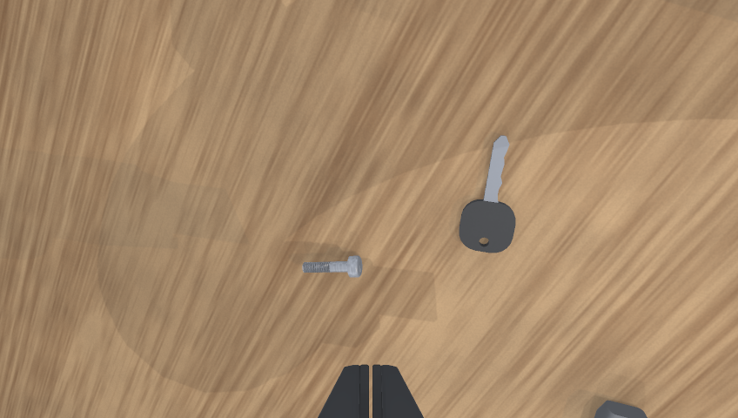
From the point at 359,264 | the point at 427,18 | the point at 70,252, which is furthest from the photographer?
the point at 70,252

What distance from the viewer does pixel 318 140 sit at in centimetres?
16.9

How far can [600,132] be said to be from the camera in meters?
0.14

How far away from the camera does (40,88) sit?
196 mm

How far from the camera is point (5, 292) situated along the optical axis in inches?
9.47

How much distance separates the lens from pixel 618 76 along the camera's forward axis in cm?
13.8

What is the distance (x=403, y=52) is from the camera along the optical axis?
0.499ft

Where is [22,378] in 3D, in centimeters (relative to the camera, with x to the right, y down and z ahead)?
(-22.9, 11.2, 25.8)

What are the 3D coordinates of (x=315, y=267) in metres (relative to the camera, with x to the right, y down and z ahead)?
(-0.024, 0.027, 0.178)

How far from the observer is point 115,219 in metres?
0.21

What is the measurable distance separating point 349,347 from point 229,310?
6.6cm

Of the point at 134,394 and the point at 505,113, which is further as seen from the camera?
the point at 134,394

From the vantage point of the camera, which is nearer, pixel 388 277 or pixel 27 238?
pixel 388 277

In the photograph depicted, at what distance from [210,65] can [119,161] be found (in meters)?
0.07

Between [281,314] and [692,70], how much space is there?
0.19 meters

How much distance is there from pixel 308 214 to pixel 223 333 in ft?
0.28

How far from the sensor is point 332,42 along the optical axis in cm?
15.7

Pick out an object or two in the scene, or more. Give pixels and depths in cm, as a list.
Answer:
- bolt (336, 266): 17.5 cm
- key (489, 210): 15.6 cm
